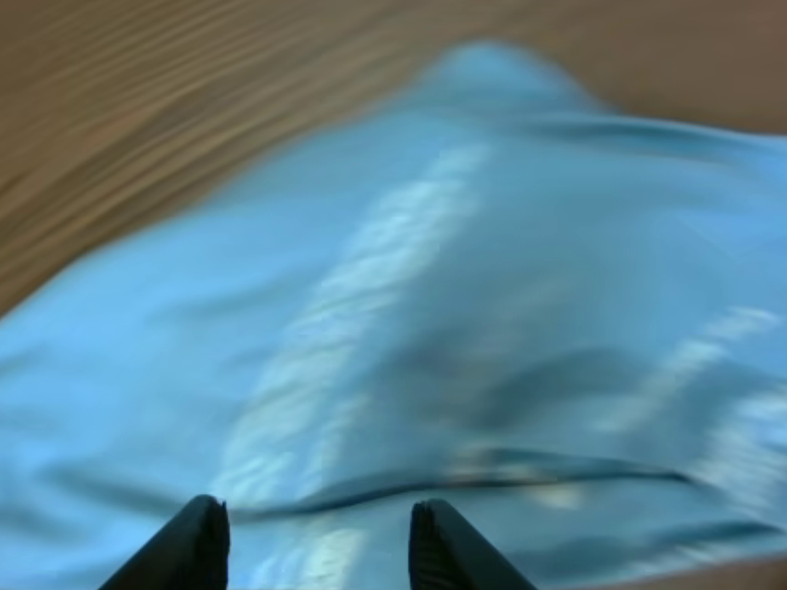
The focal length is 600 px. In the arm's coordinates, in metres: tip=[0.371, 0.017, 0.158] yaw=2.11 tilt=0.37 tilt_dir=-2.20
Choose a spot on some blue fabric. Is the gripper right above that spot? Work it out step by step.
Blue fabric: at (532, 306)
Going straight down, the gripper lands at: (376, 358)
Gap right in the picture ≈ 0.064 m
Gap up in the picture ≈ 0.023 m
Picture right, in the arm's axes = (cos(yaw), sin(yaw)) = (cos(2.11), sin(2.11)) = (-0.513, 0.858)
Picture up, in the arm's axes = (-sin(yaw), cos(yaw)) = (-0.858, -0.513)
Move = gap right × picture right + gap up × picture up = 0.064 × (-0.513, 0.858) + 0.023 × (-0.858, -0.513) = (-0.053, 0.043) m
Goal = tip + move = (0.371, 0.017) + (-0.053, 0.043) = (0.318, 0.060) m
Length of the move = √((-0.053)² + 0.043²) = 0.068 m
Lined up (within 0.02 m)? 0.068 ≥ 0.02, so no
